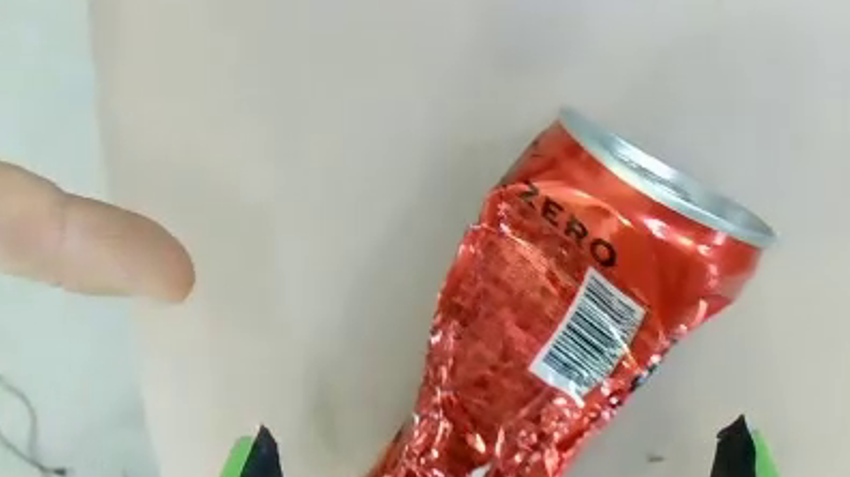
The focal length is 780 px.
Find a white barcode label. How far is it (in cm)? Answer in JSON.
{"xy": [591, 338], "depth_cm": 14.3}
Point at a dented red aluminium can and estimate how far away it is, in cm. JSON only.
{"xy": [597, 256], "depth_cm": 13.7}
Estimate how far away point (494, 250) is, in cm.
14.5
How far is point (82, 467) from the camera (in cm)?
130.5
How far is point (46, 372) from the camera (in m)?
1.265
